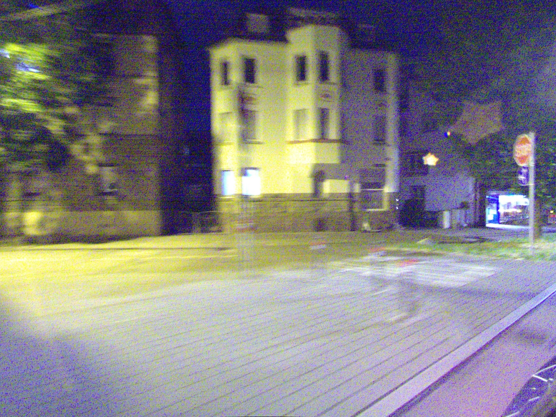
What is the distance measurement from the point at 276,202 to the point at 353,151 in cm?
540

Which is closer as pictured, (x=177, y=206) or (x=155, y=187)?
(x=155, y=187)

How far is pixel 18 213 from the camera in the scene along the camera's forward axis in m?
17.6

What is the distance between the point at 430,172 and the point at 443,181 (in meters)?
1.24

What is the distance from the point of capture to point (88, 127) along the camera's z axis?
17841 millimetres

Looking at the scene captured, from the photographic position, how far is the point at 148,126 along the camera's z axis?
18.2m

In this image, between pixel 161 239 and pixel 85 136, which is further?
pixel 85 136

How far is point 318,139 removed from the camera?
18401mm

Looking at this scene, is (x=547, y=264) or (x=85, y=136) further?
(x=85, y=136)

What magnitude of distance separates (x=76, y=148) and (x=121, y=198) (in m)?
3.38

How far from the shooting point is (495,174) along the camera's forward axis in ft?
48.3

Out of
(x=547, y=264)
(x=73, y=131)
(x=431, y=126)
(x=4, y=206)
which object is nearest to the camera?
(x=547, y=264)

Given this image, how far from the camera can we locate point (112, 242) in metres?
15.2

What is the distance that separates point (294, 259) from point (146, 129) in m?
11.9

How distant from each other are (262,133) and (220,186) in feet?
12.4

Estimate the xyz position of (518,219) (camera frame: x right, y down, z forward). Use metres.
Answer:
(21.74, 0.93, 31.98)

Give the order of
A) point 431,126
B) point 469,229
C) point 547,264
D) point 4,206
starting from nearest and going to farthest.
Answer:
point 547,264, point 4,206, point 469,229, point 431,126

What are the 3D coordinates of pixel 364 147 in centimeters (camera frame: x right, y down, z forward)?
(504, -341, 2036)

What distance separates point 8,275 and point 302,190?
46.7ft

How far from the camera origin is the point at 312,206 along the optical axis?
19.6 meters

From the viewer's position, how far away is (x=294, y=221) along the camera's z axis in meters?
19.3

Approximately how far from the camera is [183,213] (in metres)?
25.8

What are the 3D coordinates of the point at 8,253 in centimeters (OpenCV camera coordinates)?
(-995, 161, 1244)
